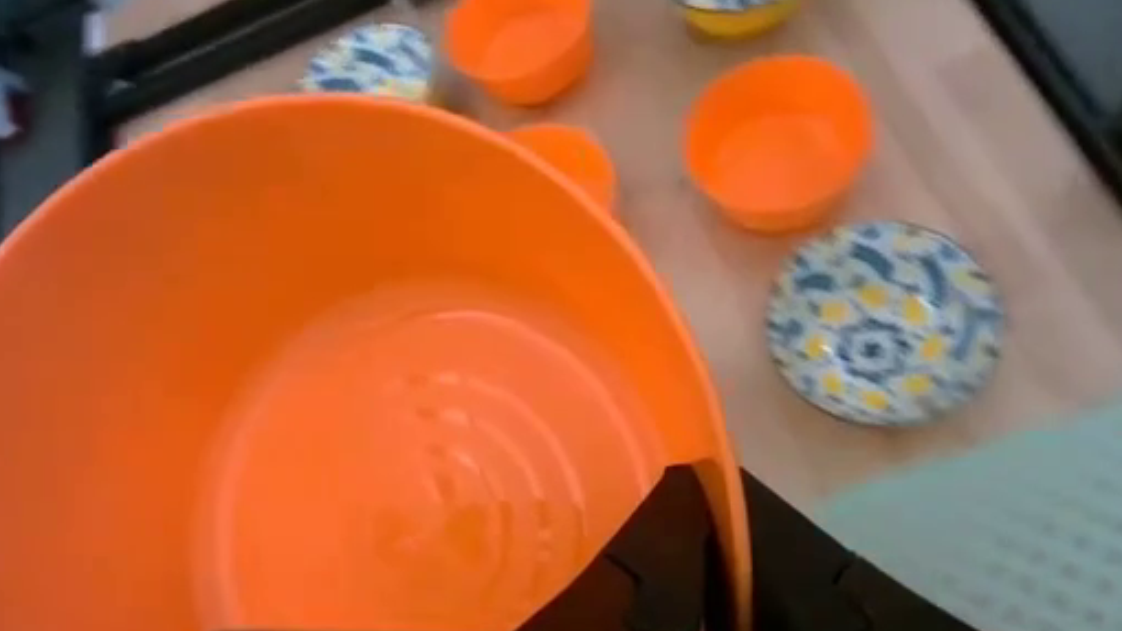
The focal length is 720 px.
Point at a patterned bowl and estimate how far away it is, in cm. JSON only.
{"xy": [887, 317], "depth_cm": 43.4}
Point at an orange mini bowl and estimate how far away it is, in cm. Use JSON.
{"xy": [779, 141], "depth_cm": 50.1}
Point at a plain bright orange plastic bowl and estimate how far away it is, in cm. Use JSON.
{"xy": [520, 18], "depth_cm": 59.5}
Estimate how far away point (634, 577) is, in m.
0.070
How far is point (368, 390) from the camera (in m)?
0.145
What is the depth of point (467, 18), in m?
0.578
